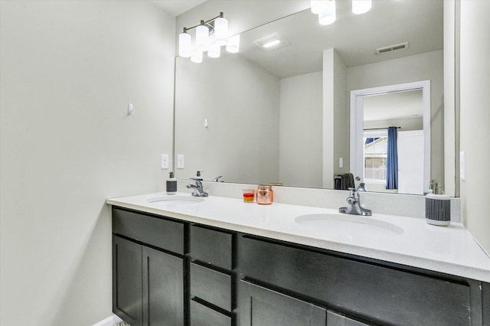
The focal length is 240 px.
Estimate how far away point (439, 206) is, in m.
0.993
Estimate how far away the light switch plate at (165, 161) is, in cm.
212.1
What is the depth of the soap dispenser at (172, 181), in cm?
196.9
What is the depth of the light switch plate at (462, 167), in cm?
100.2
